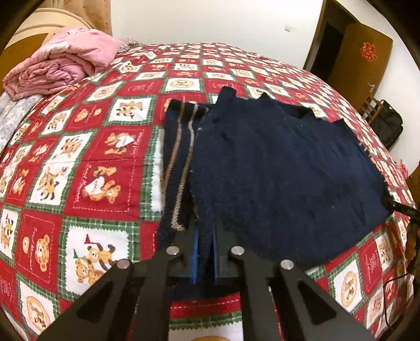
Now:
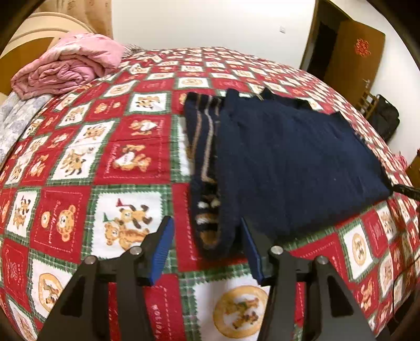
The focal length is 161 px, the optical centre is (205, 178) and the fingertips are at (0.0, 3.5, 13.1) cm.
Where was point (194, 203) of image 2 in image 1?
[163, 248]
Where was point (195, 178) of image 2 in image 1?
[166, 216]
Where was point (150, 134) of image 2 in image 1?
[124, 154]
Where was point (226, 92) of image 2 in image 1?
[218, 96]
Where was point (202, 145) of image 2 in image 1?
[178, 171]
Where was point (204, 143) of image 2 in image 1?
[181, 168]
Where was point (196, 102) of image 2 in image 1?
[179, 112]
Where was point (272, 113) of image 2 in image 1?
[266, 124]
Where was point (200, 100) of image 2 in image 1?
[184, 110]
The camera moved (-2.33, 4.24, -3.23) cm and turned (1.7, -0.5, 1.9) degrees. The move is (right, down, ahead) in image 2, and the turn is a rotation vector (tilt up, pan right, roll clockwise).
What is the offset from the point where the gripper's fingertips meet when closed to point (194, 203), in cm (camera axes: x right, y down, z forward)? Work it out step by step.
Match in image 1: (163, 248)
Lens distortion: too large to triangulate
Depth by eye ≈ 14.9 cm
Right of the camera = (x - centre x) * depth / focal length = (194 - 205) * 14.9 / 161 = -1.0 cm
Down from the camera = (y - centre y) * depth / focal length = (203 - 178) * 14.9 / 161 = 2.3 cm
Offset = (right, down, depth) - fingertips = (-1.0, 2.3, 14.9) - (0.0, 3.5, 13.1) = (-1.0, -1.2, 1.8) cm
Would the fingertips close on that exact spot? no
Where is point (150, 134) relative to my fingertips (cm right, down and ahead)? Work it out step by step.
Match in image 1: (124, 154)
Lens distortion: noticeable, but triangulation still works here
Corrected for the turn = (124, 154) rotated by (-1.7, 0.5, -1.9) degrees = (125, 162)
Disparity in y = 162 - 134 = 28 px
Pixels from centre = 162 - 178 = -16 px
Depth = (focal length * move down - pixels from centre * move ahead) / disparity = (161 * 4.24 - (-16) * (-3.23)) / 28 = (682.64 - 51.68) / 28 = 630.96 / 28 = 22.5 cm
Right of the camera ≈ -8.2 cm
Down from the camera ≈ -6.6 cm
Offset = (right, down, depth) - fingertips = (-8.2, -6.6, 22.5) - (0.0, 3.5, 13.1) = (-8.2, -10.1, 9.4) cm
Would the fingertips close on that exact spot? no
